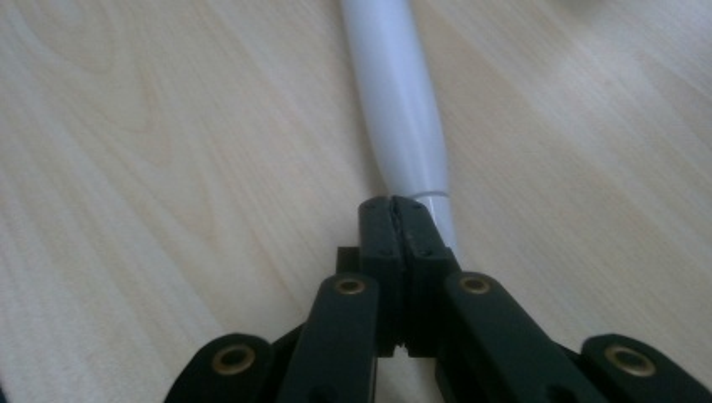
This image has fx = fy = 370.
**Question:** Of pixel (172, 148) and the tube @ (395, 93), which has the smaller depth?
**Answer:** The tube @ (395, 93)

**Question:** What is the Euclidean distance between the tube @ (395, 93) and pixel (224, 252) in centimetres? Roughly is fine.
**Answer:** 7 centimeters

**Question:** In this picture, how far from the camera is pixel (679, 333) in centimetres? Roughly is fine.
**Answer:** 12 centimeters

**Question:** When you look at this picture and think about how far things are from the camera, which would you say is nearer, pixel (561, 93) or pixel (224, 252)?
**Answer:** Pixel (224, 252)

**Question:** What's the 3D distance pixel (628, 41) to pixel (561, 93) in centimetres? Roughly is fine.
**Answer:** 5 centimeters

**Question:** Can you measure pixel (172, 148) to pixel (679, 333) in centimetres? Roughly is fine.
**Answer:** 19 centimeters

**Question:** Assess if pixel (628, 41) is at a larger distance from the camera than pixel (309, 192).
**Answer:** Yep

